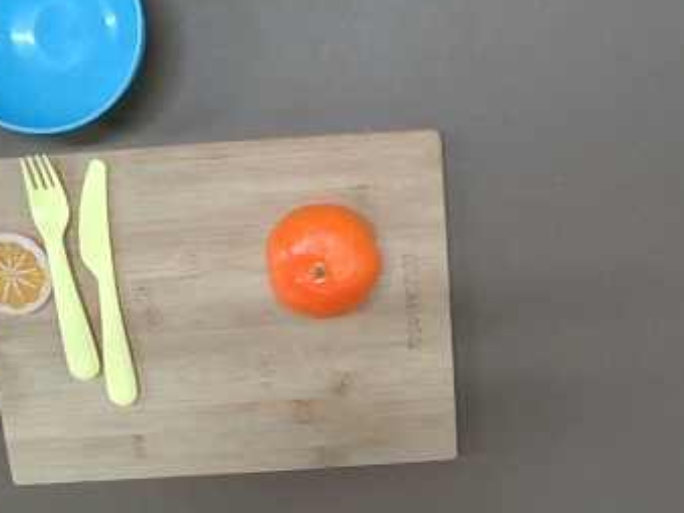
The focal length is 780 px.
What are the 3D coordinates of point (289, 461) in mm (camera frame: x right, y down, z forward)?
(-38, 150, 574)

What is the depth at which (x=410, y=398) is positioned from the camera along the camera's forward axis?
1.841ft

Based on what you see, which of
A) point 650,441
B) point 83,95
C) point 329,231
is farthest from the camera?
point 650,441

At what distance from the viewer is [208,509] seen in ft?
1.957

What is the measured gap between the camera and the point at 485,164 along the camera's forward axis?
54.5 cm

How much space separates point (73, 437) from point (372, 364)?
0.225m

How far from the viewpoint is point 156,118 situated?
55.4cm

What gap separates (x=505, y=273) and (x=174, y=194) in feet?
0.782

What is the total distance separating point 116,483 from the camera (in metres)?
0.597

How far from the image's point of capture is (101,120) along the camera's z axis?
557 mm

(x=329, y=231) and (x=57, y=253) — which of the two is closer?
(x=329, y=231)

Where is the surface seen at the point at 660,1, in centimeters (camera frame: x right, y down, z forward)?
(21.7, -17.4, 52.1)

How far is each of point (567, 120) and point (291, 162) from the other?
19.4 cm

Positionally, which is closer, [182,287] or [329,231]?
[329,231]

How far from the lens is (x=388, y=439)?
566mm

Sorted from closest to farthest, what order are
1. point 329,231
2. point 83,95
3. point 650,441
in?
point 329,231
point 83,95
point 650,441

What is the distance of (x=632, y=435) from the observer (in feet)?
1.866

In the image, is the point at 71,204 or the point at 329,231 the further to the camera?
the point at 71,204

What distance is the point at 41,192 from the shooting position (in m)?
0.547

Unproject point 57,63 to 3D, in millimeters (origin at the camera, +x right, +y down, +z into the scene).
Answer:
(-190, -129, 540)

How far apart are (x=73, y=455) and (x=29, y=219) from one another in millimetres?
175

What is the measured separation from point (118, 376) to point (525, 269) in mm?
301

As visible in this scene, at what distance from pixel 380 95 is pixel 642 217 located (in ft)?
0.671
